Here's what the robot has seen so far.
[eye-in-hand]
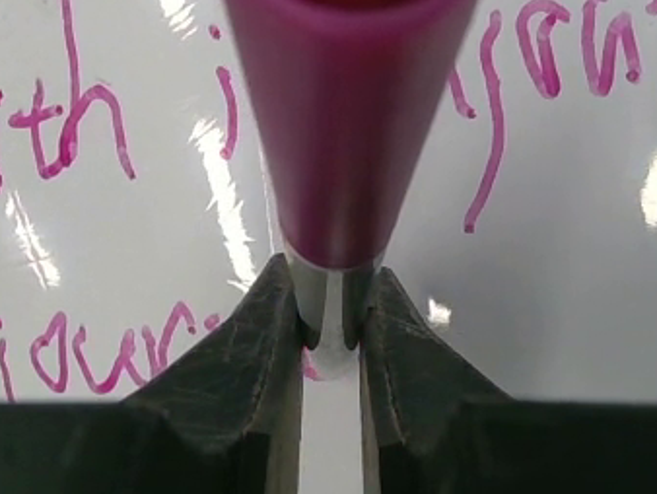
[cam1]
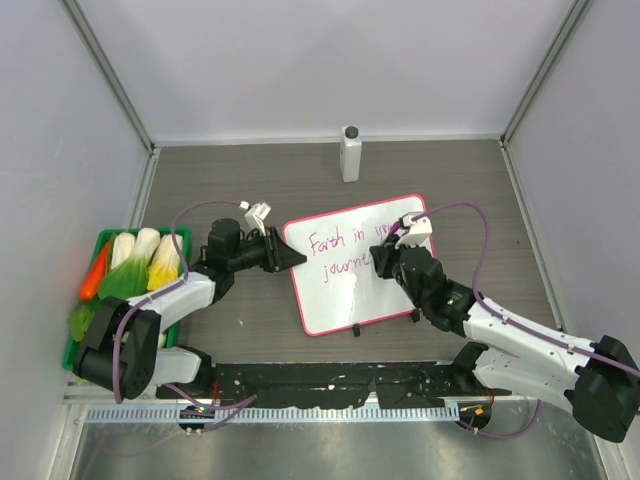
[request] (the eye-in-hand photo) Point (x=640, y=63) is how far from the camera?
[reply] ~15.6cm.
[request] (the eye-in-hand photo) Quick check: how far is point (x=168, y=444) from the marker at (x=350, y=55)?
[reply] ~2.5cm.
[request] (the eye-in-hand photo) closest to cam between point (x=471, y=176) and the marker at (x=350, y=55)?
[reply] The marker at (x=350, y=55).
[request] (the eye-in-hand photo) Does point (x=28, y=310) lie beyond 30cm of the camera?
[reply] No.
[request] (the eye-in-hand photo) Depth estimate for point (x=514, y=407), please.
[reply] ~3.5cm.
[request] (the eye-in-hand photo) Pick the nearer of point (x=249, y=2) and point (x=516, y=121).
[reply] Point (x=249, y=2).
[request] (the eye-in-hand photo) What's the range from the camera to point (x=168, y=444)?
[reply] ~4.2cm.
